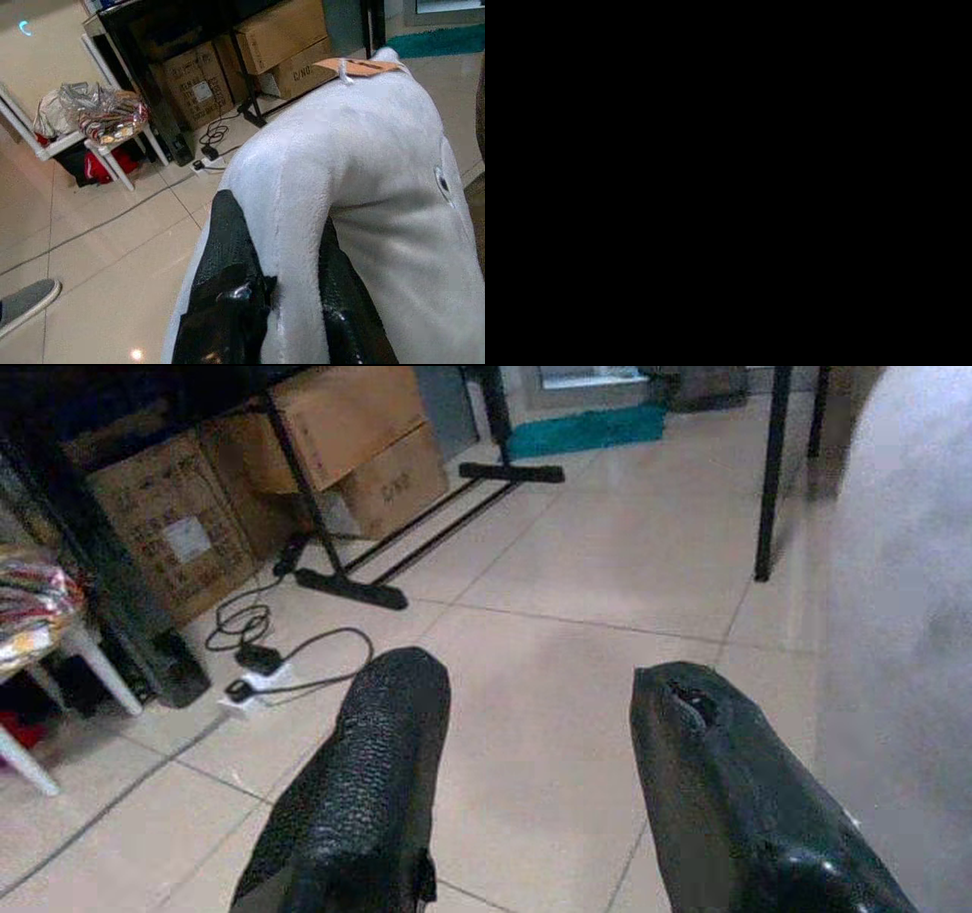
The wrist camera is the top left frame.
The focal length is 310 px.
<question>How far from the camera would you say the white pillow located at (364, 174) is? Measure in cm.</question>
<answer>About 8.6 centimetres from the camera.</answer>
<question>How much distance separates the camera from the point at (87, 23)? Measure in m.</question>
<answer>About 1.316 metres from the camera.</answer>
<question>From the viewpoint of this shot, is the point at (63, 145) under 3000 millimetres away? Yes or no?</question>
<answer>yes</answer>
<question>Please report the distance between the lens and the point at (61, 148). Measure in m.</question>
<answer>The point at (61, 148) sits about 1.465 metres away.</answer>
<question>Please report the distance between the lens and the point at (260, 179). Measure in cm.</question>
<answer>About 6.8 centimetres.</answer>
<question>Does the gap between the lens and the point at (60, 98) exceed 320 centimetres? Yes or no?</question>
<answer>no</answer>
